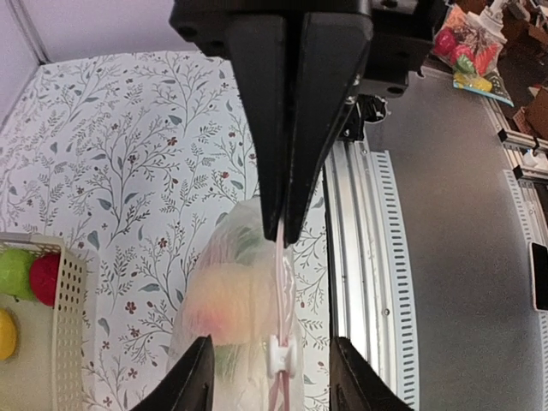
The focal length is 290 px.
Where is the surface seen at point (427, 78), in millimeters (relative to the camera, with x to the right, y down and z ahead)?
(403, -318, 635)

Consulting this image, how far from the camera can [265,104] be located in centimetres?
8.9

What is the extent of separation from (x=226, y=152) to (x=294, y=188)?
1.291 ft

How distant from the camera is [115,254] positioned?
38.3cm

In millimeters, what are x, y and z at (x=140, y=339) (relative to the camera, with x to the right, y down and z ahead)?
(-176, 186, 338)

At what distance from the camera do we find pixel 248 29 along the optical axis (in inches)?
3.22

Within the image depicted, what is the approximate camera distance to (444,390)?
334mm

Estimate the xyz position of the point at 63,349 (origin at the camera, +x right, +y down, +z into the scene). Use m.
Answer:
(-0.259, 0.185, 0.268)

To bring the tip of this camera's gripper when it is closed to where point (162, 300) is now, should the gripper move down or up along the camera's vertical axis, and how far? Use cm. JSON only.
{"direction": "down", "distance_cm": 8.4}

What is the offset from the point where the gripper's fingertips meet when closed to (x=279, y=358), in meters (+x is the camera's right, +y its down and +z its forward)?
(0.002, -0.002, -0.009)

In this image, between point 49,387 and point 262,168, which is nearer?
point 262,168

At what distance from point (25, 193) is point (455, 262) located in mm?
776

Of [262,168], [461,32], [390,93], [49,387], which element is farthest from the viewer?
[461,32]

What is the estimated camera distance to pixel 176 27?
0.091m

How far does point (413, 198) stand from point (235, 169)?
1.018ft

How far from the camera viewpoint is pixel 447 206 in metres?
0.474

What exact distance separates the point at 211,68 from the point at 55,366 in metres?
0.587

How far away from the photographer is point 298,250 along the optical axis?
0.415m

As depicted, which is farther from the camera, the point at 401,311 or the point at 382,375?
the point at 401,311

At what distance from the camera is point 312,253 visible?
0.415m

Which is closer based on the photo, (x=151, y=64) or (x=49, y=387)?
(x=49, y=387)

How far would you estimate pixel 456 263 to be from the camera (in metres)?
0.427

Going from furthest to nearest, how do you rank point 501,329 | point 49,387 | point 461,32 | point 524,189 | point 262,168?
point 461,32 → point 524,189 → point 501,329 → point 49,387 → point 262,168

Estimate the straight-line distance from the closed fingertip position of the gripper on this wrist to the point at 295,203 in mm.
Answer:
52

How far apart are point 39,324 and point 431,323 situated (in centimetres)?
60.0

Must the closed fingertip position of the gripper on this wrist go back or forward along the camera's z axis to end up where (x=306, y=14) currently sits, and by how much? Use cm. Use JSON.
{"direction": "back", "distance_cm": 1.8}

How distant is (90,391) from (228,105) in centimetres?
52.6
